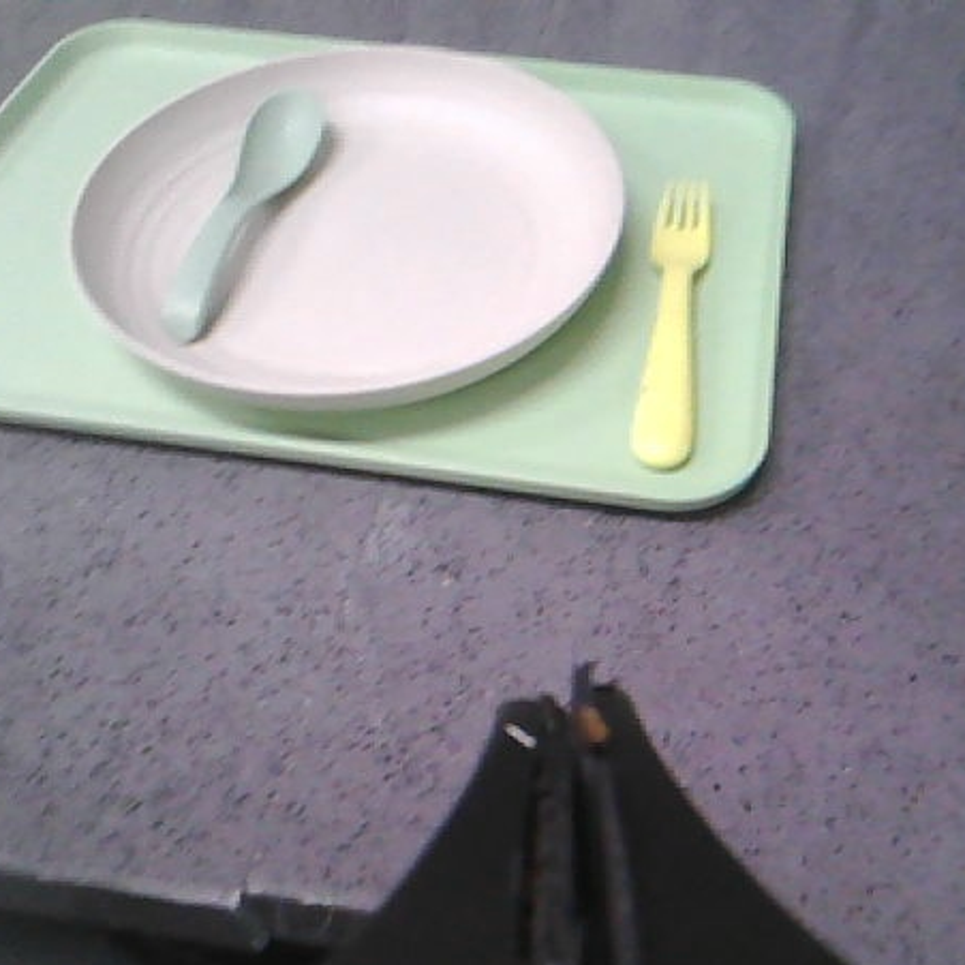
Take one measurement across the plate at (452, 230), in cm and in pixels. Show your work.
Actual size ~ 22.0 cm
Opposite edges: (73, 227), (619, 227)
Size in the image = 619 - 73 = 546 px
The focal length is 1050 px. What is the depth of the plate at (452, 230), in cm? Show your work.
Distance from the camera = focal length * actual size / size in the image = 1050 * 22.0 / 546 = 42.3 cm
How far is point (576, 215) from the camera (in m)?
0.468
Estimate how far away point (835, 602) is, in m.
0.350
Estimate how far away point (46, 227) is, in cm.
46.9
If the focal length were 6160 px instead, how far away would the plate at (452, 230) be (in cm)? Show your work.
Distance from the camera = focal length * actual size / size in the image = 6160 * 22.0 / 546 = 248.2 cm
